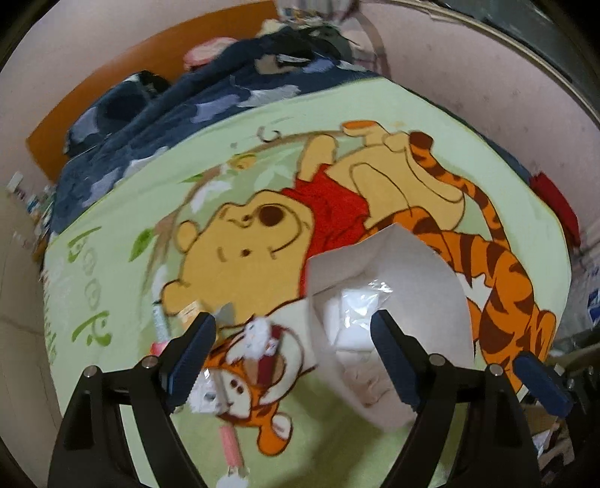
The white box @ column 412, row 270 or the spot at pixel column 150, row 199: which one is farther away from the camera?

spot at pixel column 150, row 199

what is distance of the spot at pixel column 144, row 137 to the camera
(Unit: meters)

0.760

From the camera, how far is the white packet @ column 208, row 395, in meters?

0.304

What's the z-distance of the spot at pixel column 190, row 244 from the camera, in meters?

0.470

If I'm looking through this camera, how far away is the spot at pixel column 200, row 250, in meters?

0.459

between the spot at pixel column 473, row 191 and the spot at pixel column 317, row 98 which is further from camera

spot at pixel column 317, row 98

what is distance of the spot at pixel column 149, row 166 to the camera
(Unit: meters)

0.636

